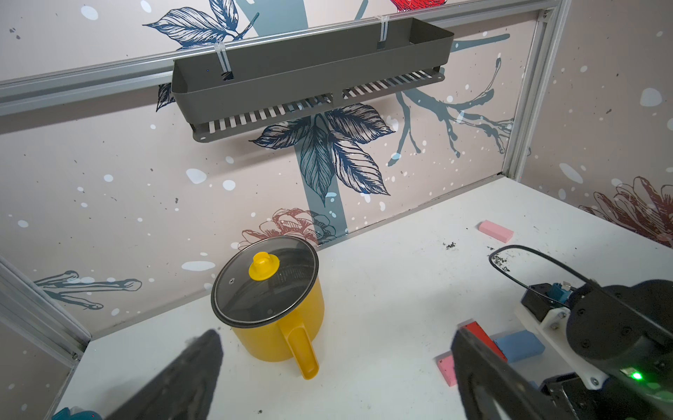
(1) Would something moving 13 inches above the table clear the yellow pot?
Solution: Yes.
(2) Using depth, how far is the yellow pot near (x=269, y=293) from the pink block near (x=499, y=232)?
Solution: Best guess: 19.9 inches.
